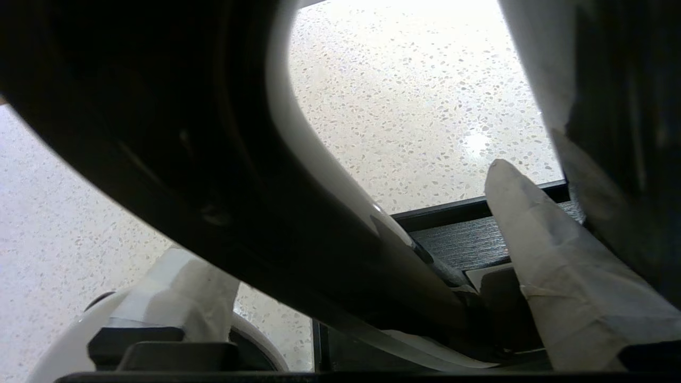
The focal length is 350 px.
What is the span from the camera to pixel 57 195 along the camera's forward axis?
35.4cm

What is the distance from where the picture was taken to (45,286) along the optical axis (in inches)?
11.44

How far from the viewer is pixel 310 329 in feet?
0.699

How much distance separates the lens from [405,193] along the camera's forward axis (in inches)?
10.25

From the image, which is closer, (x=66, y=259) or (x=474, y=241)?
(x=474, y=241)

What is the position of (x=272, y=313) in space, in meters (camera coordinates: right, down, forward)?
(-0.045, 0.077, 0.226)

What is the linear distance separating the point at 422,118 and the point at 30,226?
391 millimetres

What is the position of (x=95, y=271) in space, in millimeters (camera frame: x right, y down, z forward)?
(-205, 63, 286)

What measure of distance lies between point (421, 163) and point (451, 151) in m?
0.025

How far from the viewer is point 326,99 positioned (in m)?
0.331

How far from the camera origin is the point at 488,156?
0.841ft

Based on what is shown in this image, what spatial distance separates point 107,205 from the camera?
12.84 inches

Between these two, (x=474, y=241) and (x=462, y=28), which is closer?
(x=474, y=241)

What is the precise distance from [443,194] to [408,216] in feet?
0.108

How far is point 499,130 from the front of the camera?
0.869ft

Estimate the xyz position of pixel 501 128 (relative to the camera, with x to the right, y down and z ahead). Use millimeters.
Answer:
(124, -51, 264)

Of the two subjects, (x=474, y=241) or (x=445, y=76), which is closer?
(x=474, y=241)

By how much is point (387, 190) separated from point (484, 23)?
0.200 m

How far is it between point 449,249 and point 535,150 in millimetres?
101

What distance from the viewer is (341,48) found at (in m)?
0.365

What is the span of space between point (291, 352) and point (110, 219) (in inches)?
8.74
